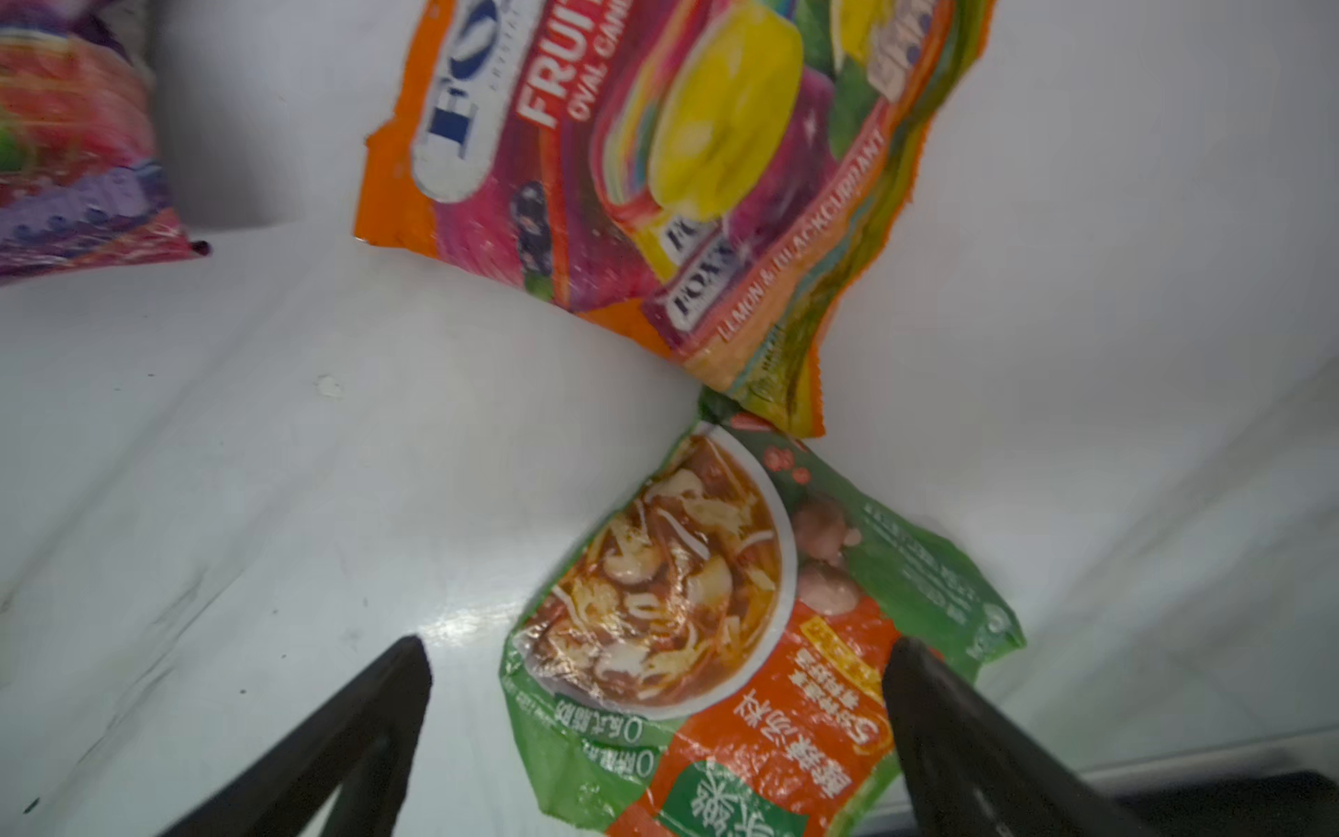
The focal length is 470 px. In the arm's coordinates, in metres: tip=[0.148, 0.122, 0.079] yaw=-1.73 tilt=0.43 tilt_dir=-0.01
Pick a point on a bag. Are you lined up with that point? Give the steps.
Bag: pixel (653, 161)
Going straight down, the gripper lands at: (658, 557)
Offset right in the image ≈ -0.001 m
Offset up in the image ≈ 0.106 m
Image right, in the arm's axes = (cos(yaw), sin(yaw)) = (cos(-1.73), sin(-1.73)) = (-0.159, -0.987)
Image up, in the arm's axes = (-sin(yaw), cos(yaw)) = (0.987, -0.159)
Move = offset right × image right + offset up × image up = -0.001 × (-0.159, -0.987) + 0.106 × (0.987, -0.159) = (0.105, -0.016) m
Target = tip + move = (0.148, 0.122) + (0.105, -0.016) = (0.253, 0.106) m
Distance to move = √(0.105² + (-0.016)²) = 0.106 m
Lined up (within 0.02 m)? 0.106 ≥ 0.02, so no
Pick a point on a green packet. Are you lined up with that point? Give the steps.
Green packet: pixel (694, 658)
Going straight down, the gripper lands at: (658, 557)
Offset right in the image ≈ 0.011 m
Offset up in the image ≈ -0.031 m
Image right, in the arm's axes = (cos(yaw), sin(yaw)) = (cos(-1.73), sin(-1.73)) = (-0.159, -0.987)
Image up, in the arm's axes = (-sin(yaw), cos(yaw)) = (0.987, -0.159)
Move = offset right × image right + offset up × image up = 0.011 × (-0.159, -0.987) + (-0.031) × (0.987, -0.159) = (-0.032, -0.006) m
Target = tip + move = (0.148, 0.122) + (-0.032, -0.006) = (0.116, 0.116) m
Distance to move = √((-0.032)² + (-0.006)²) = 0.033 m
Lined up (within 0.02 m)? 0.033 ≥ 0.02, so no
